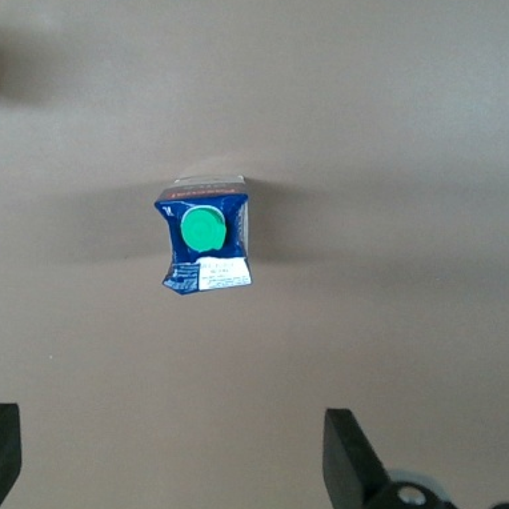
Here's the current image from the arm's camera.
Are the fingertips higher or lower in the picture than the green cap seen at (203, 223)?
lower
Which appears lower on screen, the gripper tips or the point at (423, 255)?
the gripper tips
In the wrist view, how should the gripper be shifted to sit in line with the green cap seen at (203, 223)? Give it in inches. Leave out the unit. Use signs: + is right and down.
[0.3, -2.2]
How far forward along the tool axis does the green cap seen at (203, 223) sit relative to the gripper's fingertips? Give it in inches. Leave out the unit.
8.6
